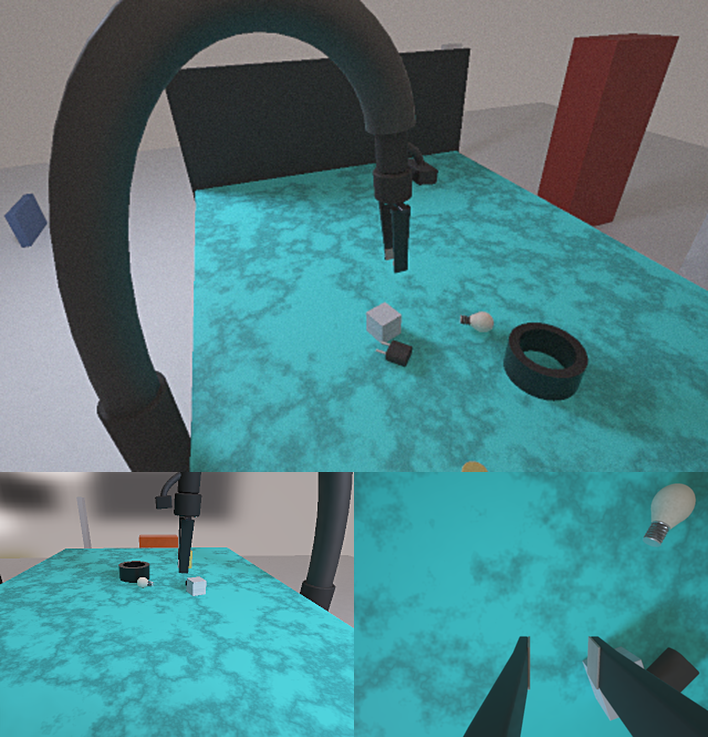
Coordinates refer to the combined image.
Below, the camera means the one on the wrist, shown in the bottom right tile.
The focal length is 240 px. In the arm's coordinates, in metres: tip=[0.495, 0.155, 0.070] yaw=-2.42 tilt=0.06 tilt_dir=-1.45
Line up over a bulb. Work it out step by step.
Bulb: pixel (669, 512)
Going straight down, the gripper lands at: (545, 628)
Offset right in the picture ≈ 0.101 m
Offset up in the picture ≈ 0.104 m
Picture right, in the arm's axes = (cos(yaw), sin(yaw)) = (cos(-2.42), sin(-2.42)) = (-0.751, -0.661)
Picture up, in the arm's axes = (-sin(yaw), cos(yaw)) = (0.661, -0.751)
Move = offset right × picture right + offset up × picture up = 0.101 × (-0.751, -0.661) + 0.104 × (0.661, -0.751) = (-0.007, -0.145) m
New position = tip + move = (0.495, 0.155) + (-0.007, -0.145) = (0.488, 0.010) m
Distance to move = √((-0.007)² + (-0.145)²) = 0.145 m
Lined up before moving (within 0.02 m)? 0.145 ≥ 0.02, so no
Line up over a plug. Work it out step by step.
Plug: pixel (673, 669)
Going straight down, the gripper lands at: (545, 628)
Offset right in the picture ≈ 0.119 m
Offset up in the picture ≈ -0.037 m
Picture right, in the arm's axes = (cos(yaw), sin(yaw)) = (cos(-2.42), sin(-2.42)) = (-0.751, -0.661)
Picture up, in the arm's axes = (-sin(yaw), cos(yaw)) = (0.661, -0.751)
Move = offset right × picture right + offset up × picture up = 0.119 × (-0.751, -0.661) + (-0.037) × (0.661, -0.751) = (-0.114, -0.051) m
New position = tip + move = (0.495, 0.155) + (-0.114, -0.051) = (0.381, 0.104) m
Distance to move = √((-0.114)² + (-0.051)²) = 0.125 m
Lined up before moving (within 0.02 m)? 0.125 ≥ 0.02, so no
